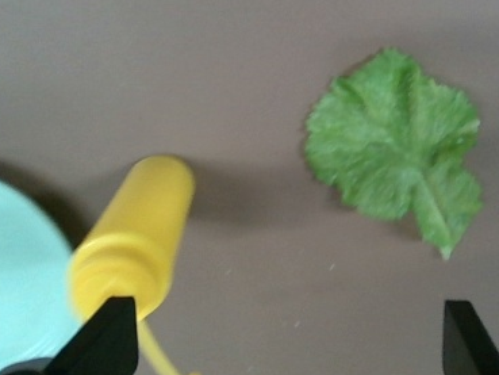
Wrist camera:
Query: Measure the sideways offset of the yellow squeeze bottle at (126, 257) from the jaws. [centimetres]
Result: 8.2 centimeters left
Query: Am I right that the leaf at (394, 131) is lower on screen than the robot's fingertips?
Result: no
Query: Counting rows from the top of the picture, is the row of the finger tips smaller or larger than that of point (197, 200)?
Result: larger
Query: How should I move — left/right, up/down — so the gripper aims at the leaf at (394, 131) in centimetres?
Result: 6.0 centimeters right / 2.7 centimeters up
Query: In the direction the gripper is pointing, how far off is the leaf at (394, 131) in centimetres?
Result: roughly 21.9 centimeters
